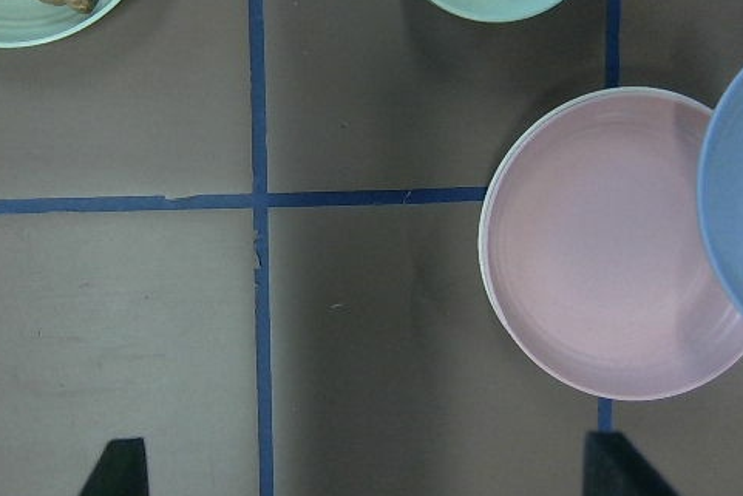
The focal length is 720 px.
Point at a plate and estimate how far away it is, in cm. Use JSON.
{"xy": [601, 283], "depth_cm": 49.6}
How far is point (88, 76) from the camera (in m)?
0.477
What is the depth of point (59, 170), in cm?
48.1
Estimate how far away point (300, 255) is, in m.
0.492
